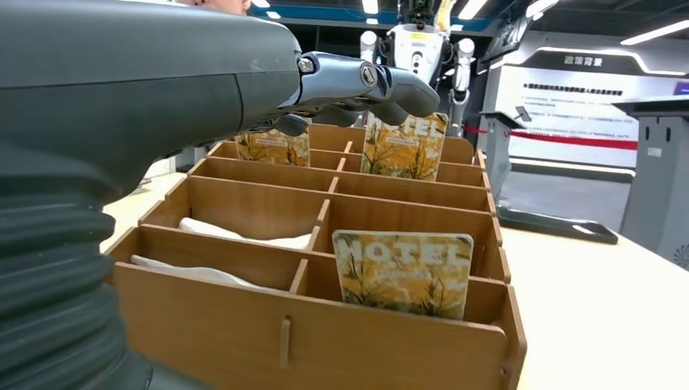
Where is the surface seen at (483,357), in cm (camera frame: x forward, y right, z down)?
(14.5, 5.7, 6.7)

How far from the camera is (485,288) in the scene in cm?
16.1

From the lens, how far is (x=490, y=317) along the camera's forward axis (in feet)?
0.538

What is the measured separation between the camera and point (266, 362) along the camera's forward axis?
0.156 metres

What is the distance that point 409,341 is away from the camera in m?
0.147

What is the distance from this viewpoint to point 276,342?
0.153 m

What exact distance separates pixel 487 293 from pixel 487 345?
0.025m

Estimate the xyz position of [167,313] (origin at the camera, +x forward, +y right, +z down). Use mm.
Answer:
(155, -80, 51)

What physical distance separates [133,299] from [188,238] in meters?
0.036

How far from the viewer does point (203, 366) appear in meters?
0.160

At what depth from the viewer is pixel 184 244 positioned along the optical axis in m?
0.176

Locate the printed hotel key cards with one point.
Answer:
(403,272)

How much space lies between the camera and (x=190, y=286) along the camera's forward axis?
151 millimetres

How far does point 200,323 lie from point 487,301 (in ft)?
0.430

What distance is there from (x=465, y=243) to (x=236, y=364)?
0.114 m
